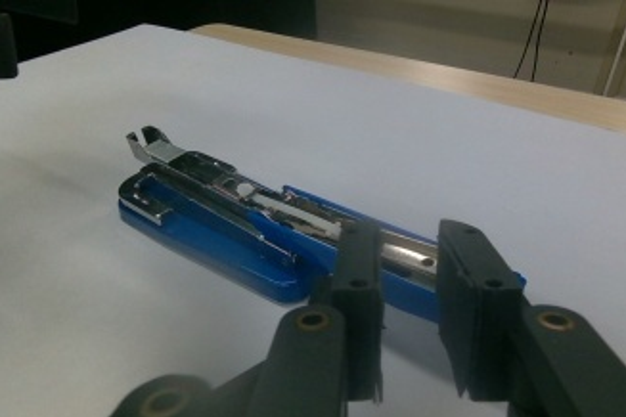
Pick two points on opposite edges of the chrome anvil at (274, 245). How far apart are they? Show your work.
True size ≈ 4.8 cm
Edge pixels: (256, 291), (297, 190)
Size in the image = √((297 − 256)² + (291 − 190)²) = 109 px
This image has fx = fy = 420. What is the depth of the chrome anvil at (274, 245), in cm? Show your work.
Depth = focal length × true size / size in the image = 420 × 4.8 / 109 = 18.5 cm
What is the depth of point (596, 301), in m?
0.174
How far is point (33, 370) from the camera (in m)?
0.163
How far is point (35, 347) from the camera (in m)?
0.171
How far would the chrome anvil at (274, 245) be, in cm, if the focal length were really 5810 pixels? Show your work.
Depth = focal length × true size / size in the image = 5810 × 4.8 / 109 = 255.9 cm
